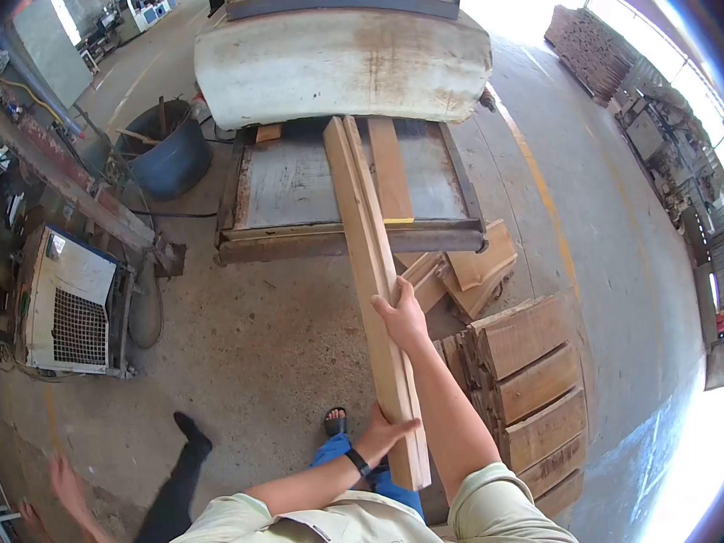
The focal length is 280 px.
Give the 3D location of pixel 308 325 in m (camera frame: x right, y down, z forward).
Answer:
(-0.274, 0.279, 1.400)

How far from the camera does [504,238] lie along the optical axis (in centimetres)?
148.4

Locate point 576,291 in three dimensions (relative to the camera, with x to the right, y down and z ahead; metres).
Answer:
(1.560, 0.118, 1.576)

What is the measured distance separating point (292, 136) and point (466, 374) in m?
1.236

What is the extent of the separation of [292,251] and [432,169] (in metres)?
0.463

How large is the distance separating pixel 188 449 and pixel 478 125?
3130mm

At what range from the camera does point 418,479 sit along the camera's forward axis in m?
0.413

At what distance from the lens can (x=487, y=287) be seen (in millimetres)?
1410

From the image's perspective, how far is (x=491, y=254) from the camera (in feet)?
4.577

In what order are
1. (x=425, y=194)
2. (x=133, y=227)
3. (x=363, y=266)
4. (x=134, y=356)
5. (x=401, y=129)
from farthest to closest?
(x=134, y=356) → (x=133, y=227) → (x=401, y=129) → (x=425, y=194) → (x=363, y=266)

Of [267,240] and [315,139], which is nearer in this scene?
[267,240]

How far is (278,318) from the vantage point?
1404 millimetres

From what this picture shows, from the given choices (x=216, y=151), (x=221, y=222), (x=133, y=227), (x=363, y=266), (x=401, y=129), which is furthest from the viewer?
(x=216, y=151)

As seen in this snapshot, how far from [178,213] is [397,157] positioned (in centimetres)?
160.3

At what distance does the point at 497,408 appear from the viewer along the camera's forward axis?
96.1 cm

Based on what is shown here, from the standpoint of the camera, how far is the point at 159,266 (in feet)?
4.741

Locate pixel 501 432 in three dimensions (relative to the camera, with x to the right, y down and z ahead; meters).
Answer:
(0.605, 0.662, 0.925)

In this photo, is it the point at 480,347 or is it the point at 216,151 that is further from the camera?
the point at 216,151

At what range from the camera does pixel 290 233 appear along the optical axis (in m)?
0.660

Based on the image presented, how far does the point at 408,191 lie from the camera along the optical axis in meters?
0.695

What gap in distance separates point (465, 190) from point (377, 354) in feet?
1.694

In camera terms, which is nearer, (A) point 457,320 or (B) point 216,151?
(A) point 457,320

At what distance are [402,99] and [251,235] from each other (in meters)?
0.545
